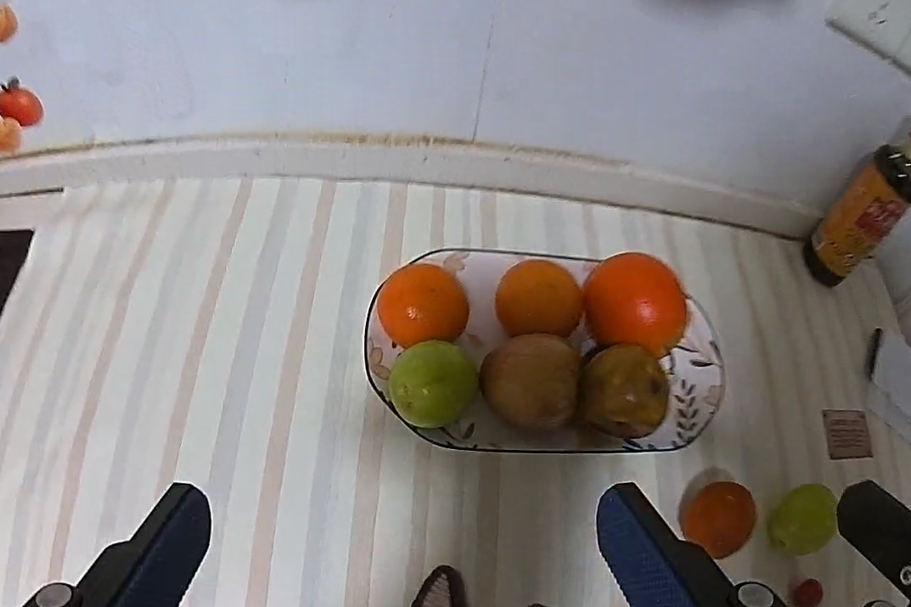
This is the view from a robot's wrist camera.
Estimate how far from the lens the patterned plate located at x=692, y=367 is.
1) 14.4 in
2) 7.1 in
1)
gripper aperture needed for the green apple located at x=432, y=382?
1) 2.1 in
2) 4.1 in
1)
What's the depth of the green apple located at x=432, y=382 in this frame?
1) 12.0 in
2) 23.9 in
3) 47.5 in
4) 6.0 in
1)
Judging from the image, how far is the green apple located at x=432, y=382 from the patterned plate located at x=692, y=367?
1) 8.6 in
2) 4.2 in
1)
